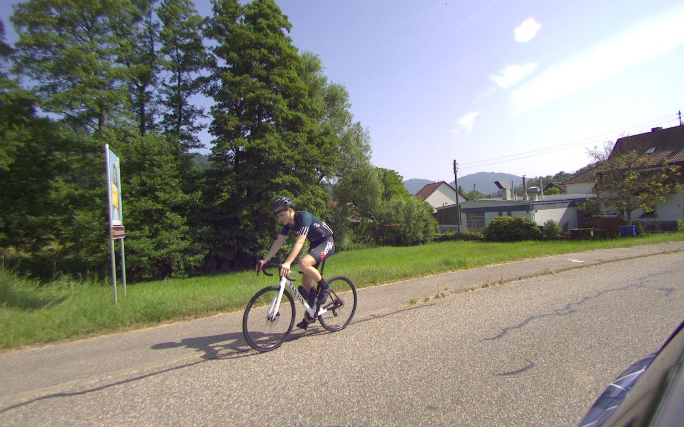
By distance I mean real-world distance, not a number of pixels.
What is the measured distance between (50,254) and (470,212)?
49.6m

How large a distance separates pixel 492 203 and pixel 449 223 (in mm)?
9675

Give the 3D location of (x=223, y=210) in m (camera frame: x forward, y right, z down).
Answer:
(24.70, -7.96, 0.08)

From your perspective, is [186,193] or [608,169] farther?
[608,169]

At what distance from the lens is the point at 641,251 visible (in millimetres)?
12209

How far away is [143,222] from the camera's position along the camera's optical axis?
2122 cm

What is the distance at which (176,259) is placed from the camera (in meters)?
20.9

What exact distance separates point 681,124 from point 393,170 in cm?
3857

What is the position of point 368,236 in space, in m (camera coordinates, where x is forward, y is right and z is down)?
(44.65, 3.93, 3.23)

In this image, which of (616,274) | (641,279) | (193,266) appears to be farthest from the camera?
(193,266)

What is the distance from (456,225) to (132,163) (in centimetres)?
4527

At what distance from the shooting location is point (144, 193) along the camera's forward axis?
23.7 metres

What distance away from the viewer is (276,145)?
74.2ft

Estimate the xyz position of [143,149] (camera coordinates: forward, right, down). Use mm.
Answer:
(21289, -11671, -3471)

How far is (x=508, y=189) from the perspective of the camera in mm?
46744

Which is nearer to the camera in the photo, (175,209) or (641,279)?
(641,279)

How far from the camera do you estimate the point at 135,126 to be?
79.7 ft

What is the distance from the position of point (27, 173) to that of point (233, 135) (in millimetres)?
13018

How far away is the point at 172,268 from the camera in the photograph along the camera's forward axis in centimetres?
2121

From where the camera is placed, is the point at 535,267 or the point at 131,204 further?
the point at 131,204

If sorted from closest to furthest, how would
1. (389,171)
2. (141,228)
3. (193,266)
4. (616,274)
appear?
(616,274) → (141,228) → (193,266) → (389,171)

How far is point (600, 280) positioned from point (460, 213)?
3963 centimetres

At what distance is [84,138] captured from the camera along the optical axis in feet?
70.2
